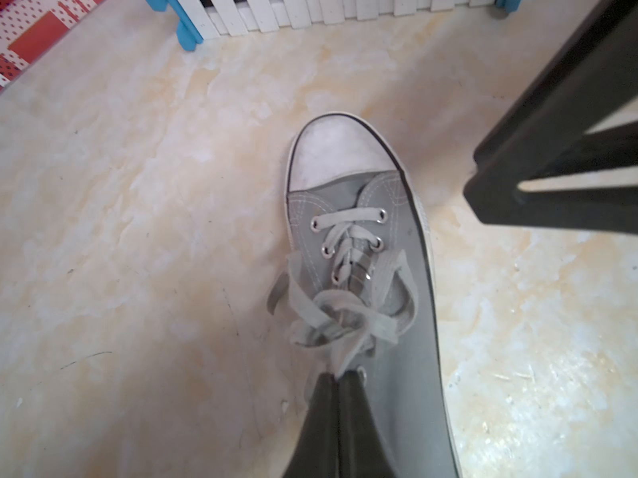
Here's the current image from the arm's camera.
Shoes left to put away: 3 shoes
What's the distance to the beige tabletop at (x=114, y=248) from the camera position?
about 0.243 meters
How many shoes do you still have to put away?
I still have 3 shoes to put away.
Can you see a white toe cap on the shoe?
Yes, the shoe has a white toe cap.
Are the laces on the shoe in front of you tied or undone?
The laces look tied, with loops on top of the shoe.
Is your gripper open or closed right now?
It looks closed.
